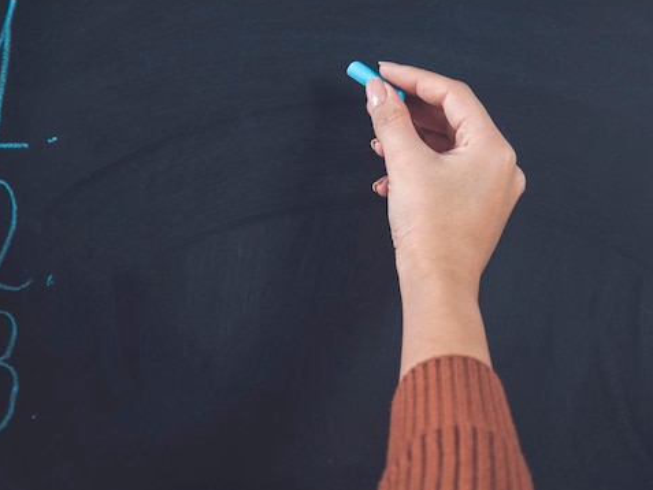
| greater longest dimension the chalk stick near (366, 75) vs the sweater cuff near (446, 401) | The sweater cuff |
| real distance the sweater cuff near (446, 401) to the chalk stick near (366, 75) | 25 cm |
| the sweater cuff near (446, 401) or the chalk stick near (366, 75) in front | The sweater cuff |
